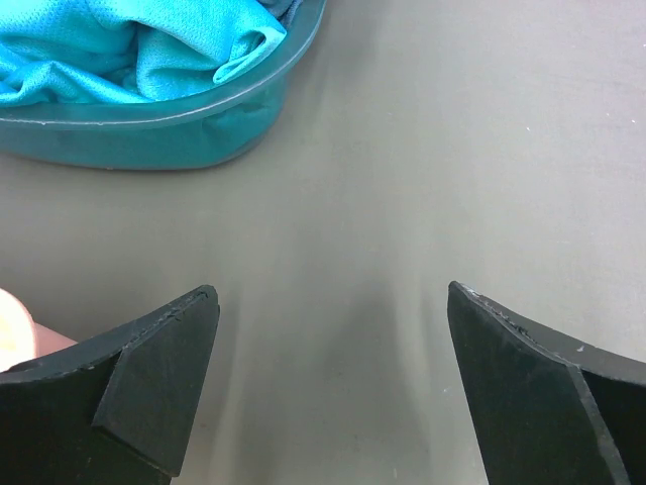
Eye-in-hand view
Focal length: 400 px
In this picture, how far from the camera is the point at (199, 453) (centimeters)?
16.6
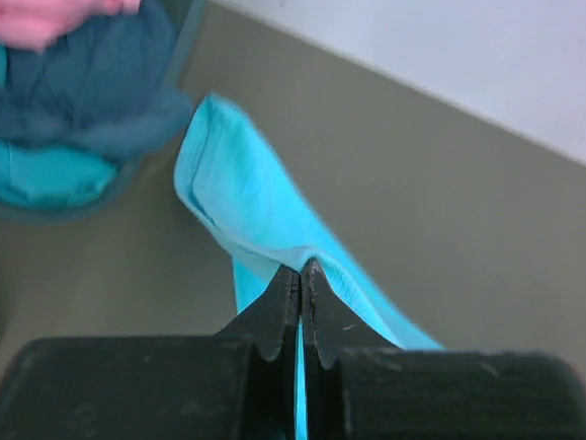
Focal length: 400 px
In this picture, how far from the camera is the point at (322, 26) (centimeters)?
51.1
